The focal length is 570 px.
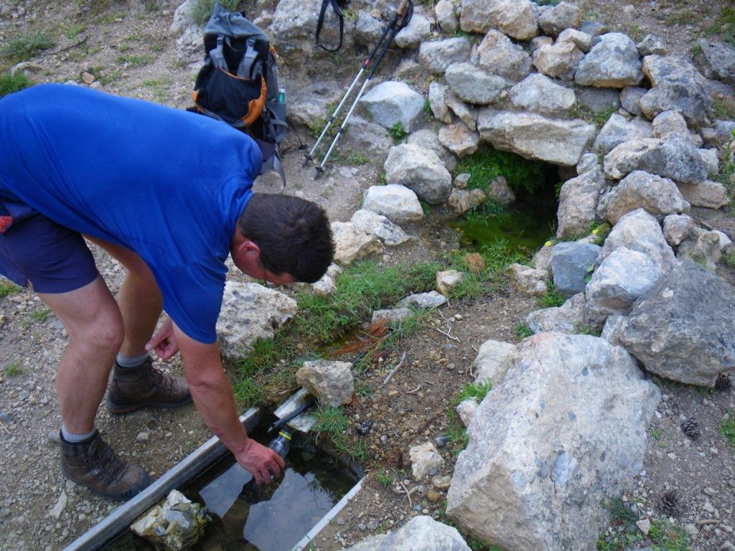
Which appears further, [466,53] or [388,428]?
[466,53]

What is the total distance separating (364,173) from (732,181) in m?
3.11

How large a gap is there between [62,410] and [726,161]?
5.06m

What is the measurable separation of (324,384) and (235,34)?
3486 mm

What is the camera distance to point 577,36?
532cm

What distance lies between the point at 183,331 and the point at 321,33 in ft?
15.8

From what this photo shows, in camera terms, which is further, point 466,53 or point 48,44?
point 48,44

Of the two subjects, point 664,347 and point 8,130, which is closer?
point 8,130

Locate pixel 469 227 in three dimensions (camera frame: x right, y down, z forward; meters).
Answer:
(0.95, -0.44, 5.34)

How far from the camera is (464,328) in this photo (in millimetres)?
3811

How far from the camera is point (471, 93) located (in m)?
5.49

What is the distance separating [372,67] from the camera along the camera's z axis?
598 centimetres

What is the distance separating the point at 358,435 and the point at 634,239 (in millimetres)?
2144

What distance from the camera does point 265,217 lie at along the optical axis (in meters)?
2.09

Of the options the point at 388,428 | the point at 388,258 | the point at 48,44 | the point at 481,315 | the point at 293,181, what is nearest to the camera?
the point at 388,428

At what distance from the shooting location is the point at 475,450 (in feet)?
8.41

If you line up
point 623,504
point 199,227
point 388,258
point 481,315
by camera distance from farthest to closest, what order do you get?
1. point 388,258
2. point 481,315
3. point 623,504
4. point 199,227

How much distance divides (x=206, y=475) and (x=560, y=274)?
8.49 feet

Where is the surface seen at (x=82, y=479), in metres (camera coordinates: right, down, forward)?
(-1.43, 1.02, 2.87)

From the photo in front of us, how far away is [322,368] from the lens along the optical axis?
3271 millimetres

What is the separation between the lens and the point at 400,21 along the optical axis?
605cm

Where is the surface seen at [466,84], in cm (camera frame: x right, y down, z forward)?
(95, -183, 550)

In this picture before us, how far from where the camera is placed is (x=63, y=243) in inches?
93.4
